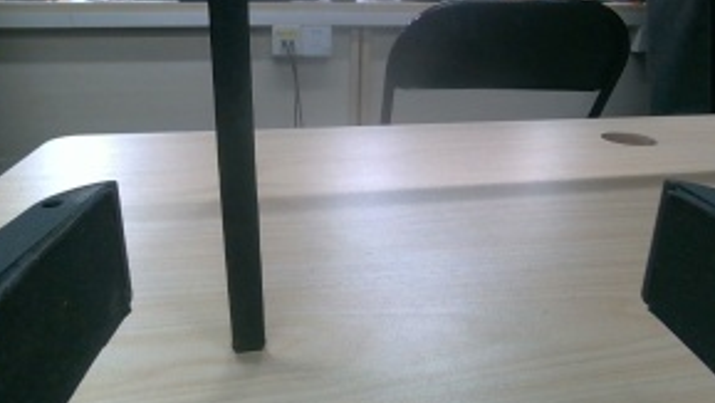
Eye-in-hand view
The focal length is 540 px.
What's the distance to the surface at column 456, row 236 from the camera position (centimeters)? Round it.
32
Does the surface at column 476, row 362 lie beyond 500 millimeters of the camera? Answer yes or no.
no
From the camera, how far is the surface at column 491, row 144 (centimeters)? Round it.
50
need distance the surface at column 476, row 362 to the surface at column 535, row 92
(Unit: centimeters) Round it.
157
